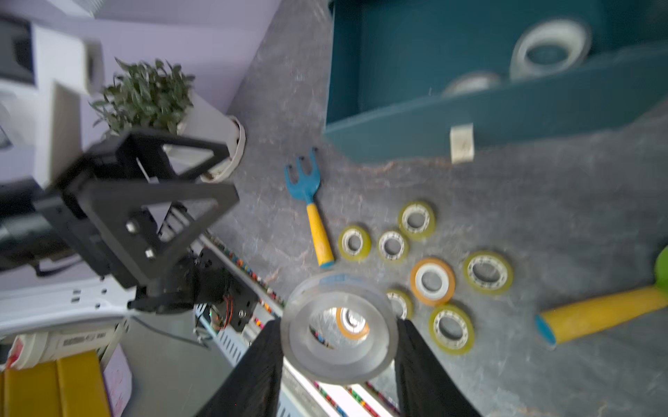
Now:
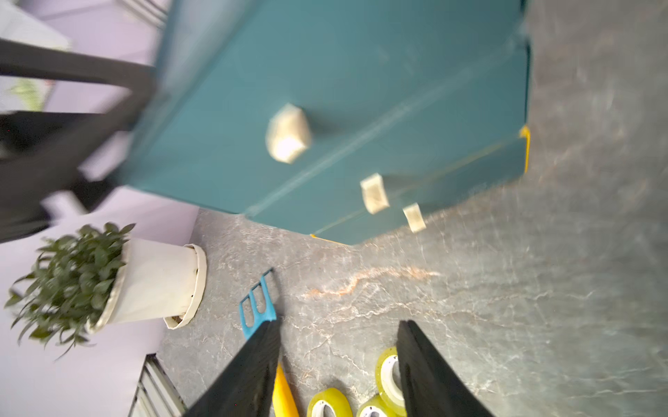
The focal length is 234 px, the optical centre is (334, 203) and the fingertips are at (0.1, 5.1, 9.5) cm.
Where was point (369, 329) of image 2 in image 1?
[396, 195]
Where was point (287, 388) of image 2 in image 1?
[320, 223]
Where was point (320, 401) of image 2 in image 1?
[351, 230]
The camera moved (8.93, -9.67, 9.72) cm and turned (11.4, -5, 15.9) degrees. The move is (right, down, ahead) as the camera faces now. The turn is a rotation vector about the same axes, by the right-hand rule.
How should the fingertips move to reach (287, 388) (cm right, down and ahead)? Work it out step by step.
Match in image 1: (320, 223)
Lens distortion: small, but non-square pixels can throw off triangulation
Depth by eye ≈ 27.9 cm
Right of the camera ≈ -5.7 cm
Down from the camera ≈ 20.6 cm
From the fingertips = (right, down, depth) − fingertips = (-5.7, 20.6, 27.9) − (0.1, 5.1, 9.5) = (-5.8, 15.5, 18.4) cm
Between the fingers? no
